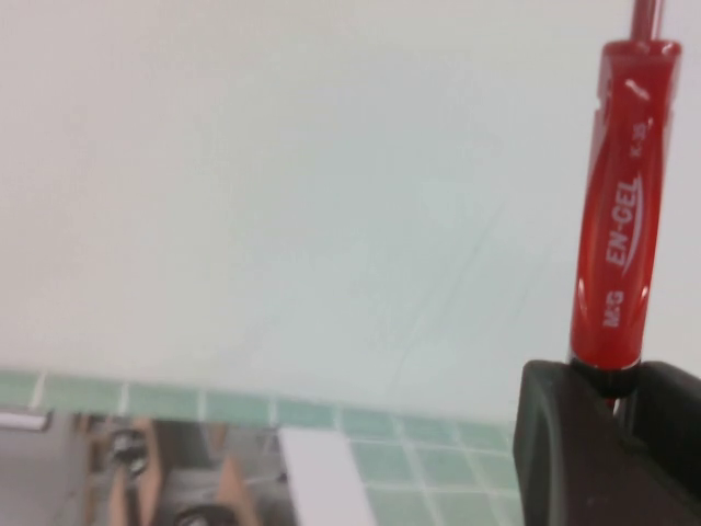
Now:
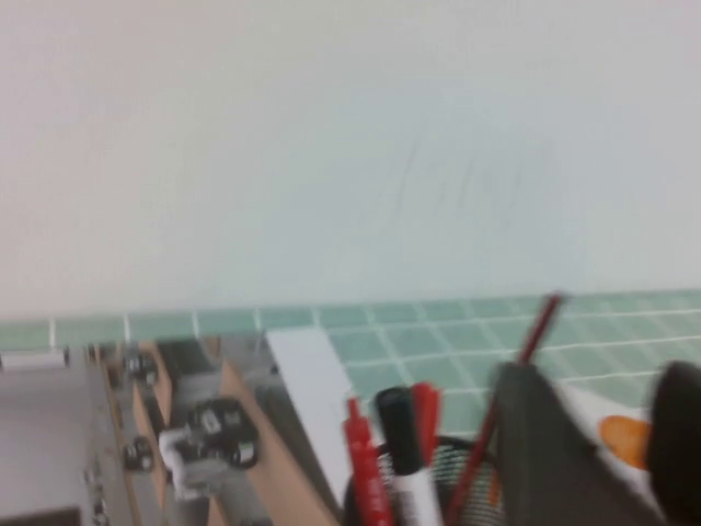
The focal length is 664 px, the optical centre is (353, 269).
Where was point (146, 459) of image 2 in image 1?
out of view
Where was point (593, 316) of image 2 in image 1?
hidden
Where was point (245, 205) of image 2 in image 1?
[285, 280]
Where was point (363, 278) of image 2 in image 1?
[398, 384]
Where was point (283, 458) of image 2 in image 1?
out of view
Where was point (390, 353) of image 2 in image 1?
[418, 478]
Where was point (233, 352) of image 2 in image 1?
[239, 447]
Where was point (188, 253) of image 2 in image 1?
[210, 323]
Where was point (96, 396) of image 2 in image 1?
[71, 477]
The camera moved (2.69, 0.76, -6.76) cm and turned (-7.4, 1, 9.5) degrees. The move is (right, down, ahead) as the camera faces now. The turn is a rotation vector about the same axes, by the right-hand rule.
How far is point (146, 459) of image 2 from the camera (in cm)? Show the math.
Same point in image 1: out of view, so can't triangulate
Estimated depth ~ 43.5 cm
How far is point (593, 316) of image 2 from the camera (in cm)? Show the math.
Same point in image 1: hidden, so can't triangulate
Estimated depth ~ 69.4 cm
